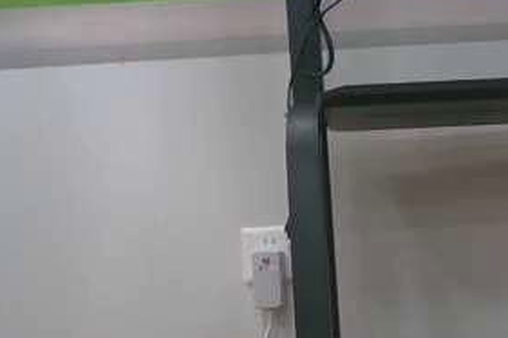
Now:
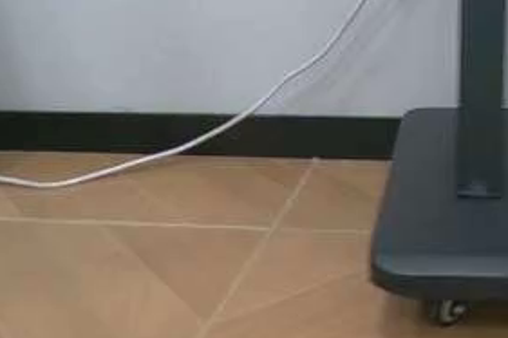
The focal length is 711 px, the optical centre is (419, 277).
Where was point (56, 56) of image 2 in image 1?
out of view
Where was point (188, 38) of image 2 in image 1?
out of view
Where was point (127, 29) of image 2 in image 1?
out of view
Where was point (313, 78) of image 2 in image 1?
out of view
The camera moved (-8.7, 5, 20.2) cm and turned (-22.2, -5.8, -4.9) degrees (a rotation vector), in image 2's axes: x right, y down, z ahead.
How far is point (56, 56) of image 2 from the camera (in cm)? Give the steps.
In image 1: out of view, so can't triangulate
Depth by eye ≈ 96.8 cm
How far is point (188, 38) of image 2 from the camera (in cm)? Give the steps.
In image 1: out of view, so can't triangulate
Depth by eye ≈ 94.0 cm
